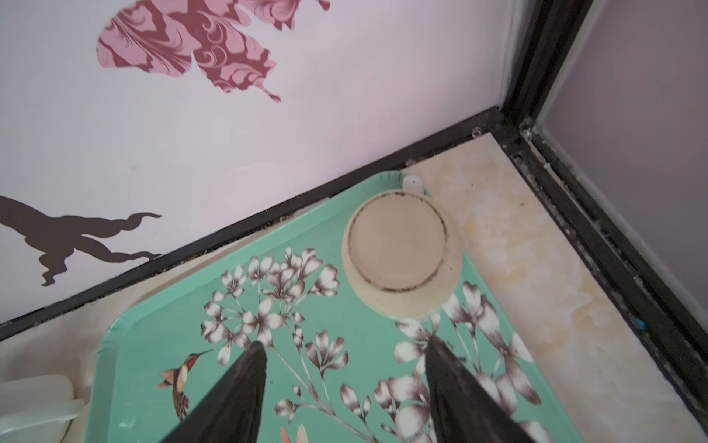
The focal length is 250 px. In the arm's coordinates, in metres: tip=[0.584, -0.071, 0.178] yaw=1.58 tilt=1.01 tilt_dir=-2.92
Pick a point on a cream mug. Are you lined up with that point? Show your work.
Cream mug: at (400, 249)
Where the gripper would land if it went straight down: (395, 354)
Offset right in the image: about 0.023 m
Offset up in the image: about 0.056 m
Image right, in the arm's axes = (cos(yaw), sin(yaw)) = (cos(1.58), sin(1.58)) = (-0.009, 1.000)
Image up, in the arm's axes = (-sin(yaw), cos(yaw)) = (-1.000, -0.009)
Move = offset right * image right + offset up * image up = 0.023 * (-0.009, 1.000) + 0.056 * (-1.000, -0.009) = (-0.056, 0.022) m
Target = tip + move = (0.584, -0.071) + (-0.056, 0.022) = (0.528, -0.049) m
Length of the move = sqrt((-0.056)^2 + 0.022^2) = 0.060 m
Lined up (within 0.02 m)? 0.060 >= 0.02, so no
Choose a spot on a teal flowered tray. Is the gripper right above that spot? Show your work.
Teal flowered tray: at (153, 345)
Where the gripper would land if it went straight down: (395, 354)
Offset right in the image: about -0.298 m
Offset up in the image: about 0.011 m
Image right, in the arm's axes = (cos(yaw), sin(yaw)) = (cos(1.58), sin(1.58)) = (-0.009, 1.000)
Image up, in the arm's axes = (-sin(yaw), cos(yaw)) = (-1.000, -0.009)
Move = offset right * image right + offset up * image up = -0.298 * (-0.009, 1.000) + 0.011 * (-1.000, -0.009) = (-0.008, -0.298) m
Target = tip + move = (0.584, -0.071) + (-0.008, -0.298) = (0.576, -0.369) m
Length of the move = sqrt((-0.008)^2 + (-0.298)^2) = 0.298 m
Lined up (within 0.02 m)? 0.298 >= 0.02, so no
